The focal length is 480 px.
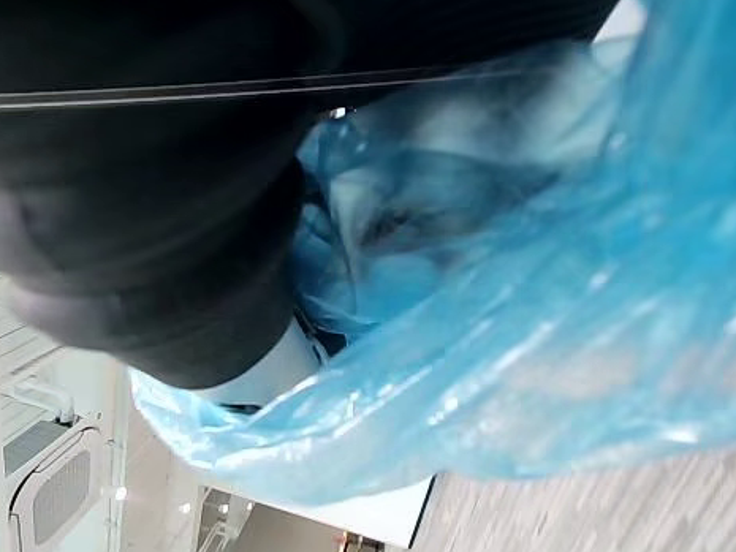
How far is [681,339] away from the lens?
0.177m

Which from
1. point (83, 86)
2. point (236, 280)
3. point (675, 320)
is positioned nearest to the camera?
point (83, 86)

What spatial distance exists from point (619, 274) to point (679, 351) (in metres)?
0.038

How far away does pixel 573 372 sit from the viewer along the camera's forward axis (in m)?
0.170

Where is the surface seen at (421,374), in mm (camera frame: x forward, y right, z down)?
(158, 17, 32)

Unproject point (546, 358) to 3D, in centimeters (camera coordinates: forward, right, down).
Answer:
(16.6, 6.1, 2.8)

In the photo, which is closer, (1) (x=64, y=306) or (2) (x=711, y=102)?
(1) (x=64, y=306)

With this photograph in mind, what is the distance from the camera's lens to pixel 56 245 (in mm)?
113

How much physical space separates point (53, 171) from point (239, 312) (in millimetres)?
61

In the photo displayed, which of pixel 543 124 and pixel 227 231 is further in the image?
pixel 543 124

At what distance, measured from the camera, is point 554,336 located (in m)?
0.166

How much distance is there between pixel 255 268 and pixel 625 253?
12.9 centimetres

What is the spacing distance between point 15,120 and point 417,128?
0.119 metres

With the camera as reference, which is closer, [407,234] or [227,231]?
[227,231]

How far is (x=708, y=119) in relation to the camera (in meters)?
0.167

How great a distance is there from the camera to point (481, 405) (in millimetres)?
163

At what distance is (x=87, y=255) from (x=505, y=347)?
0.125m

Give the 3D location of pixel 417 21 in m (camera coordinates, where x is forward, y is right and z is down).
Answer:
(0.160, 0.016, -0.084)

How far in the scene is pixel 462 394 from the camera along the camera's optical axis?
0.527 ft

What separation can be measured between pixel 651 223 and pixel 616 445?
0.082 m

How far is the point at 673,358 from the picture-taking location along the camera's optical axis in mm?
178

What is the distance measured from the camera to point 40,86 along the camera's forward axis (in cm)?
9.7

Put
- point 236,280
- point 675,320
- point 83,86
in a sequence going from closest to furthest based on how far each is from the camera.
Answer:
point 83,86, point 236,280, point 675,320
